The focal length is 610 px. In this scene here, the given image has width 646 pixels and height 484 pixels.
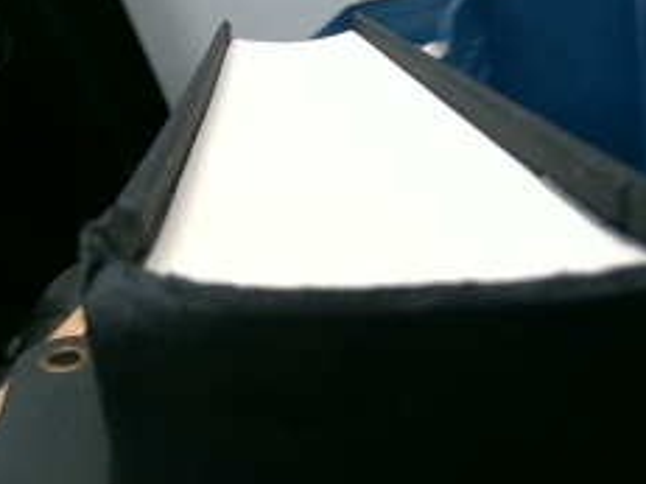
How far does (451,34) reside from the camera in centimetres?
29.8

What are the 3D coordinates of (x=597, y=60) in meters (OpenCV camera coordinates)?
(0.154, -0.104, 0.356)

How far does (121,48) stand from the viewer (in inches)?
60.72

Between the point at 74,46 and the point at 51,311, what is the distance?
0.827 meters

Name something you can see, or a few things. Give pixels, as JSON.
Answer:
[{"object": "black book", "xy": [373, 202]}]

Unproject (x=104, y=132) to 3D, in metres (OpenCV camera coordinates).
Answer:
(-0.596, -0.297, 1.596)

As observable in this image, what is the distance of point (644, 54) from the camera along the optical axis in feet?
1.057

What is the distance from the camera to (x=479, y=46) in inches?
13.61

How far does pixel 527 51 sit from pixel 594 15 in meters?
0.039

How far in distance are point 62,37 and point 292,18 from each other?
0.600 meters

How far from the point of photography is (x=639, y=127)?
0.370 meters

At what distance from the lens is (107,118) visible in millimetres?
1596

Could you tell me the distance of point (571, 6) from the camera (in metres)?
0.344

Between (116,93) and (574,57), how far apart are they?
1.459m

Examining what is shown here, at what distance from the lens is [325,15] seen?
61.73 inches
